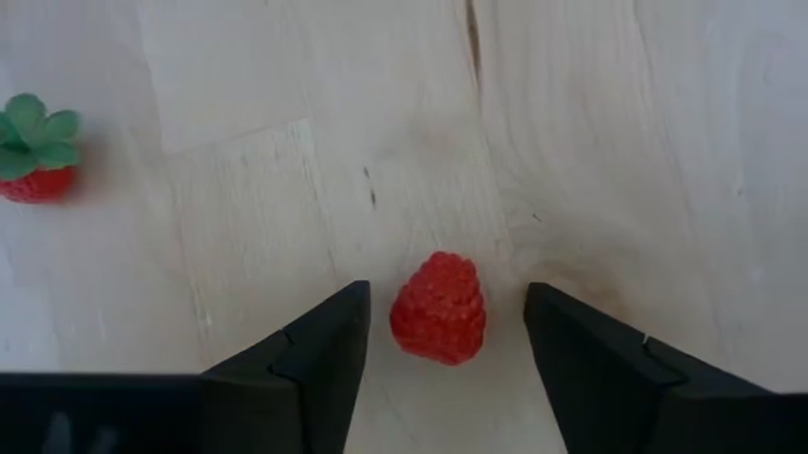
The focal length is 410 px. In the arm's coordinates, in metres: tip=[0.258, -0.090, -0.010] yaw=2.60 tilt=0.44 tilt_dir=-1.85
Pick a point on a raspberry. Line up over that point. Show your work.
Raspberry: at (439, 309)
Spot straight below the gripper: (445, 302)
Gap right in the picture ~ -0.001 m
Gap up in the picture ~ 0.001 m
Picture right, in the arm's axes = (cos(yaw), sin(yaw)) = (cos(2.60), sin(2.60)) = (-0.857, 0.516)
Picture up, in the arm's axes = (-sin(yaw), cos(yaw)) = (-0.516, -0.857)
Move = gap right * picture right + gap up * picture up = -0.001 * (-0.857, 0.516) + 0.001 * (-0.516, -0.857) = (0.000, -0.001) m
Target = tip + move = (0.258, -0.090) + (0.000, -0.001) = (0.258, -0.091) m
Distance to move = sqrt(0.000**2 + (-0.001)**2) = 0.001 m
Already lined up (within 0.02 m)? 0.001 < 0.02, so yes
